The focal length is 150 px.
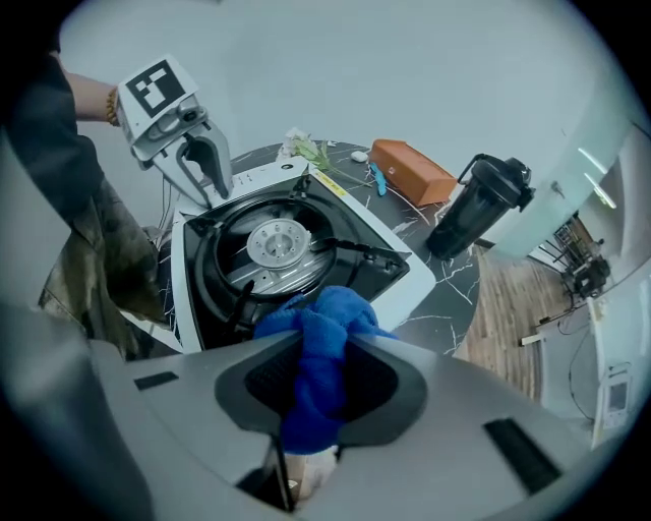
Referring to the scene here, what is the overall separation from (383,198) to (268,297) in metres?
0.35

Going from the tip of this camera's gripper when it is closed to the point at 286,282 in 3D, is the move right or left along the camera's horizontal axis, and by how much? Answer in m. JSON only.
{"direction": "left", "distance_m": 0.034}

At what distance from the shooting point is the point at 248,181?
0.725 ft

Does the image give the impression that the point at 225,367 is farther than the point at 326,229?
No

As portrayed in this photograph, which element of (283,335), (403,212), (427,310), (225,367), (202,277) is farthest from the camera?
(403,212)

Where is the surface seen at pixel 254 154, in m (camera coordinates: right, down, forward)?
(-0.262, -0.378, 0.468)

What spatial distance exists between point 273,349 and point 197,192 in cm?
21.0

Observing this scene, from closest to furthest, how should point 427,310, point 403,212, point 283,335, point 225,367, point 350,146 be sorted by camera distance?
point 225,367, point 283,335, point 427,310, point 403,212, point 350,146

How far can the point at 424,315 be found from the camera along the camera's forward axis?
209 millimetres

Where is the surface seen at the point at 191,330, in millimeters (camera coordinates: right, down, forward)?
(-127, 68, 109)

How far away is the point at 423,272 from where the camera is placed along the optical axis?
160mm

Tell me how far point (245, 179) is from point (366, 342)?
28.0cm

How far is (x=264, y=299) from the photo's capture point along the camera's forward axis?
0.460 ft

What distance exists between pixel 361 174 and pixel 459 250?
326mm

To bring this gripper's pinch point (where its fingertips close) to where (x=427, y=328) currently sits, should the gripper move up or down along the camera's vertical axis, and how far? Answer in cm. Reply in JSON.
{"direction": "down", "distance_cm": 5.5}

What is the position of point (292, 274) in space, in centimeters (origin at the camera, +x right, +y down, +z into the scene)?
(-3.6, 1.7, 15.8)

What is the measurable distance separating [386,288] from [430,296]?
5.73 inches

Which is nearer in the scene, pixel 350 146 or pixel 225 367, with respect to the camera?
pixel 225 367

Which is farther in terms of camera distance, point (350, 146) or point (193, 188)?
point (350, 146)

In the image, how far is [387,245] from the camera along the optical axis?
176 millimetres

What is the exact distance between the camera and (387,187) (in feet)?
1.26

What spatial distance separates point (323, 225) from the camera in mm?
188

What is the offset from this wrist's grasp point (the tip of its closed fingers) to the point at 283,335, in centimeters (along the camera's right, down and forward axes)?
(-2.1, -0.3, -1.5)

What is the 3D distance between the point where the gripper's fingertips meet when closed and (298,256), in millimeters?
79

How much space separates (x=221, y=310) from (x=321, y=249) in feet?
0.40

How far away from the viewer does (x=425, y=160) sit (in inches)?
14.78

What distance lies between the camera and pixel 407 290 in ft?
0.48
